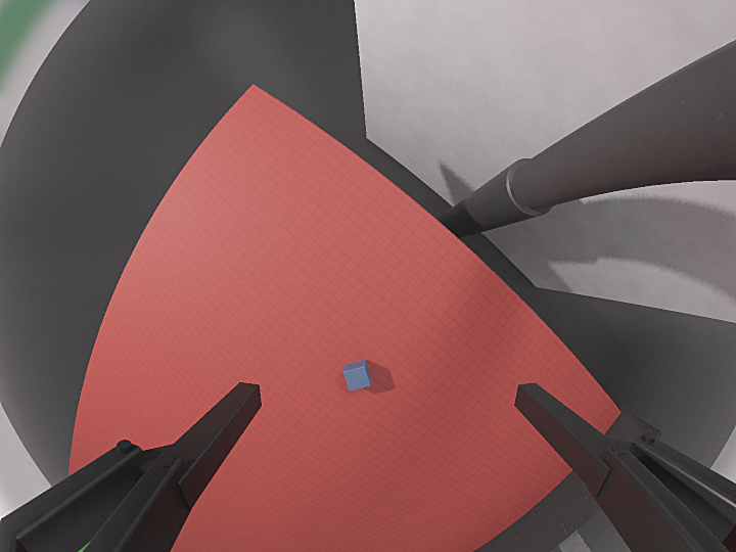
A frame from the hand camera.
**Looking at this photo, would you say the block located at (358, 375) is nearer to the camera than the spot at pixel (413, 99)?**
Yes

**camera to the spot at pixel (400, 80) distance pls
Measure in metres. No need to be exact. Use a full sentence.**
Seen from the camera, the spot at pixel (400, 80) lies at a depth of 0.59 metres.

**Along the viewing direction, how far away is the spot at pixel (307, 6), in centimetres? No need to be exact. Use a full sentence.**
From where the picture was taken, the spot at pixel (307, 6) is about 110 centimetres away.

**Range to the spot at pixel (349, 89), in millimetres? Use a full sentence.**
The range from the camera to the spot at pixel (349, 89) is 1126 millimetres.

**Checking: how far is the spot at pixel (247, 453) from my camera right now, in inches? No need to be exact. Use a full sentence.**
Along the camera's viewing axis, the spot at pixel (247, 453) is 17 inches out.

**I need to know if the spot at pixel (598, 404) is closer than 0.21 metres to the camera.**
No

